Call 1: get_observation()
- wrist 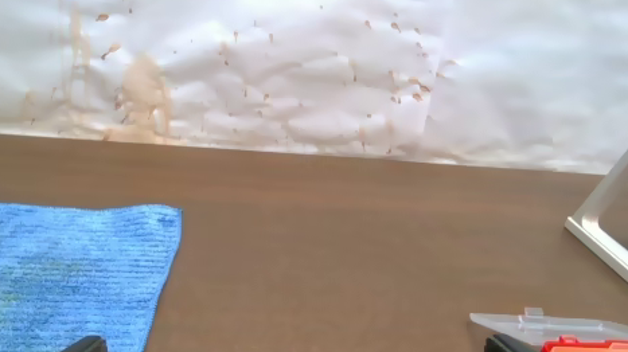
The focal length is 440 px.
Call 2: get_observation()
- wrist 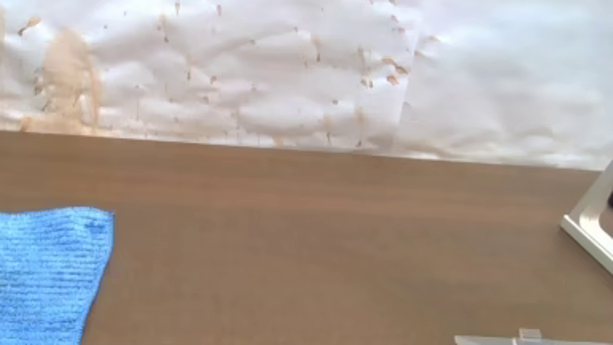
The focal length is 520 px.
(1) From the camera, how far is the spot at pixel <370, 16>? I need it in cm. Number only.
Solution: 59.4
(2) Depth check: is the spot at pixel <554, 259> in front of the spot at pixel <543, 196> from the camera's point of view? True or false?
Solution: True.
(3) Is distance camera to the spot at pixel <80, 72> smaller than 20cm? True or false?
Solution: False.
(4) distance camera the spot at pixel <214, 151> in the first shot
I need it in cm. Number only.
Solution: 59.2
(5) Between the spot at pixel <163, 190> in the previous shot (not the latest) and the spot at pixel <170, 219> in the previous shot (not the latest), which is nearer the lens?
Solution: spot at pixel <170, 219> in the previous shot (not the latest)
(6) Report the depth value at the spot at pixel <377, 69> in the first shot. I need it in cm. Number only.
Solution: 59.8
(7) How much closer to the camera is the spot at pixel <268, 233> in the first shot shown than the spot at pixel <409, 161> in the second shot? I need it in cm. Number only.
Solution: 22.5
